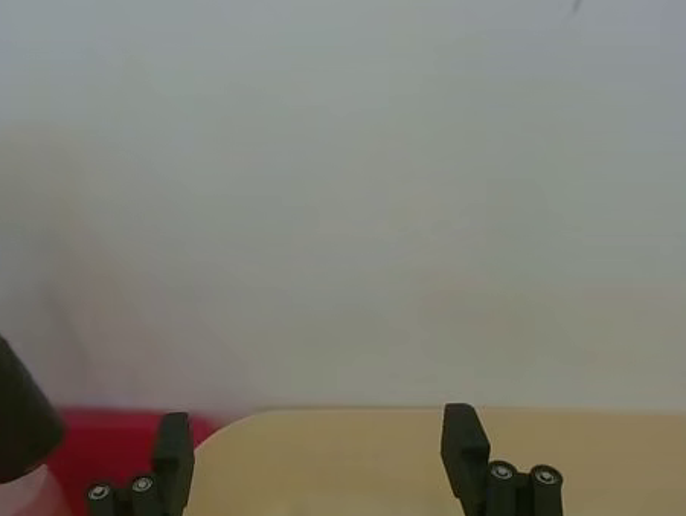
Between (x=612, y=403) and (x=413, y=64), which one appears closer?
(x=413, y=64)

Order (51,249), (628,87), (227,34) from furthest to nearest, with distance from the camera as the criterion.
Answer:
(51,249) → (227,34) → (628,87)

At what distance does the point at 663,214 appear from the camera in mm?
259

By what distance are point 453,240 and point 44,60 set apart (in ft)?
0.74

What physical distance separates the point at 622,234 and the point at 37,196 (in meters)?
0.31

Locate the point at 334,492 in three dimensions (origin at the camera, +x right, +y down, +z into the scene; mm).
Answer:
(-6, 151, 380)

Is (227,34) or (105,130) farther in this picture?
(105,130)

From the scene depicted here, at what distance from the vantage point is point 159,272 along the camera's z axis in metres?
0.35

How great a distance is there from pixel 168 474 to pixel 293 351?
21.0 cm

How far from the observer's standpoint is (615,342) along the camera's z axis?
11.62 inches

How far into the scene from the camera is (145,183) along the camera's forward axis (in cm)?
32.0

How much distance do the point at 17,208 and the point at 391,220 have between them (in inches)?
9.01

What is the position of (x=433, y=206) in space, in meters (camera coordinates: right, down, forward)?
(0.041, -0.023, 0.283)

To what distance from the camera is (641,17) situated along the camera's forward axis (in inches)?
9.04

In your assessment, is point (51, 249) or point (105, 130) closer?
point (105, 130)

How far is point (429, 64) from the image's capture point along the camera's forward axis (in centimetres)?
25.6

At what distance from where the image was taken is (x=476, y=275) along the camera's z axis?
0.29 m

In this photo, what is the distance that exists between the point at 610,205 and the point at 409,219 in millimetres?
85

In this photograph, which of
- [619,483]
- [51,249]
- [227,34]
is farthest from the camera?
[51,249]

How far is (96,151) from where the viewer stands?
318mm

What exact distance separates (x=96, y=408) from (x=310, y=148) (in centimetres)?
27.5

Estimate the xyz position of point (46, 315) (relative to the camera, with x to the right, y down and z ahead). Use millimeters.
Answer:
(-204, 39, 395)

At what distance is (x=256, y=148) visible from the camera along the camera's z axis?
294 mm
